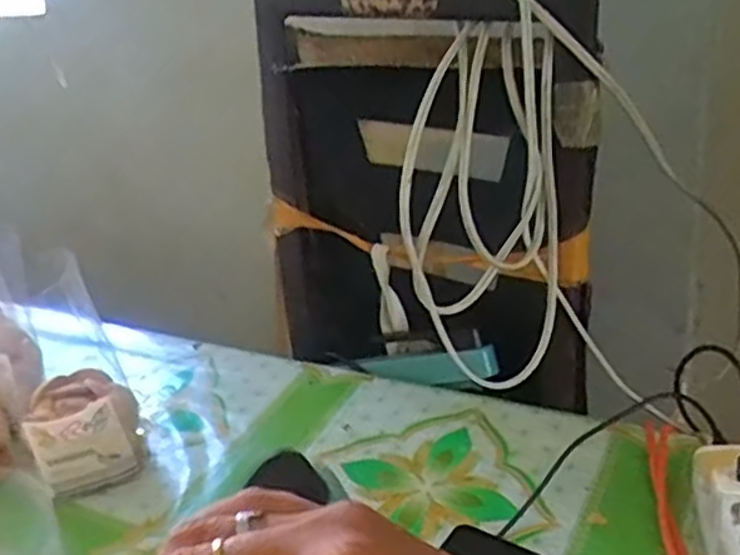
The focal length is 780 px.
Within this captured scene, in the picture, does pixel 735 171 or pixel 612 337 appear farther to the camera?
pixel 612 337

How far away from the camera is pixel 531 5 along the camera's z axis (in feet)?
1.782

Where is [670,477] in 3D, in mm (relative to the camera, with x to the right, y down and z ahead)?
(220, 147, 567)

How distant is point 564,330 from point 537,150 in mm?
147

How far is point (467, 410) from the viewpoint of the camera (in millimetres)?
662

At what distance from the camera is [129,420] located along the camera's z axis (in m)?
0.645

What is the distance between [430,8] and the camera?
59.9 centimetres

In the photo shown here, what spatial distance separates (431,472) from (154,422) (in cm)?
27.0

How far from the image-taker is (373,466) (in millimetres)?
620

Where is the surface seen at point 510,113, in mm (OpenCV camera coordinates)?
(104, -121, 577)

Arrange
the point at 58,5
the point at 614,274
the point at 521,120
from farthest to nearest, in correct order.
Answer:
the point at 58,5 > the point at 614,274 > the point at 521,120

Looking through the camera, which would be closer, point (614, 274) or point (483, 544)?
point (483, 544)

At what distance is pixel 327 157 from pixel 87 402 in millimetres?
305

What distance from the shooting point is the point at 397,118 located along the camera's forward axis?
66.8 centimetres

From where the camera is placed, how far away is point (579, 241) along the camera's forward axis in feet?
1.930

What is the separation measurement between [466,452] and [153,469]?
0.859ft

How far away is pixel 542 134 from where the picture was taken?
1.857 ft

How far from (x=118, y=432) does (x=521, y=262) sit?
0.343m

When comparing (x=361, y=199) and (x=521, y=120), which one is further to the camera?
(x=361, y=199)

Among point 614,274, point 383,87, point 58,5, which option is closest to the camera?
point 383,87

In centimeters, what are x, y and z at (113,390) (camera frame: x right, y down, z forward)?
(-21.1, 9.3, 65.4)

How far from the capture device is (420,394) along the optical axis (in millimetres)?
685

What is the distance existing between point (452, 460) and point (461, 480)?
2.6 cm
